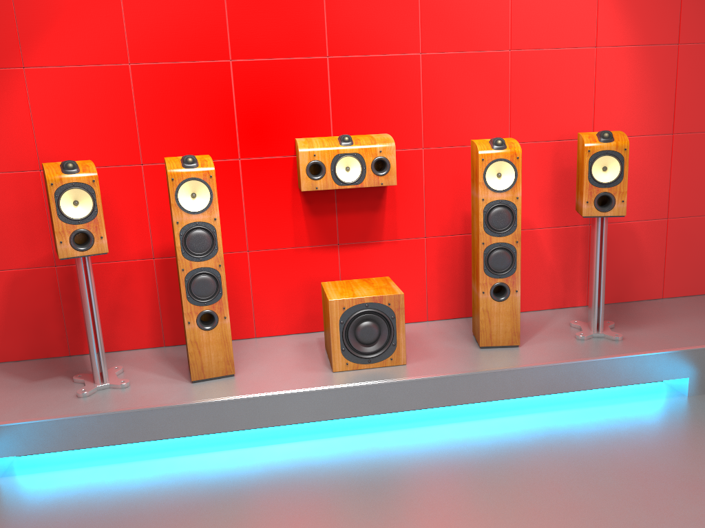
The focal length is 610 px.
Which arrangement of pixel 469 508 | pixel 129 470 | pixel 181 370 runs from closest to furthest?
1. pixel 469 508
2. pixel 129 470
3. pixel 181 370

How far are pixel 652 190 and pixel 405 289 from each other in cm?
159

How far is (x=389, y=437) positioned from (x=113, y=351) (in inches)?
63.5

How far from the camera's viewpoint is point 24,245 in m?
3.16

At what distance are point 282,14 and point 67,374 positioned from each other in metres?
2.12

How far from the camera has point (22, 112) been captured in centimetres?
303

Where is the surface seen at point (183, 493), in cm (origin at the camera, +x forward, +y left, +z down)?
(242, 67, 91)

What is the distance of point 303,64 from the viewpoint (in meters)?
3.18

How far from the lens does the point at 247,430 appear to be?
114 inches

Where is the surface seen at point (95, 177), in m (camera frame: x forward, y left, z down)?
(2.65, 1.12, -0.38)

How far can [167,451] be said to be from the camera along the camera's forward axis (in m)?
2.75

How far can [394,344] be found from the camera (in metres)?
2.92

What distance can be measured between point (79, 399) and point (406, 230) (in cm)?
187

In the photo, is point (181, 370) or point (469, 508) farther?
point (181, 370)

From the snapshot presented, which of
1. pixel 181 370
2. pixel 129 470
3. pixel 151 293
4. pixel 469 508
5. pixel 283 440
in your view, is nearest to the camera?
pixel 469 508

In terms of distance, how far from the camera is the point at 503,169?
292 centimetres

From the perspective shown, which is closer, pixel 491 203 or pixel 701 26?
pixel 491 203

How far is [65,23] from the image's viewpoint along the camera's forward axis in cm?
297

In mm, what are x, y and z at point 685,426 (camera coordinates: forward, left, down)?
(2735, -1491, 729)

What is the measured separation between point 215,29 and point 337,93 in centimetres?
69

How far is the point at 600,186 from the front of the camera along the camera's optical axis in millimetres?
2986

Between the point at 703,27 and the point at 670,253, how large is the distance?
1303 mm

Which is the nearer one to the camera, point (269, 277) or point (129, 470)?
point (129, 470)
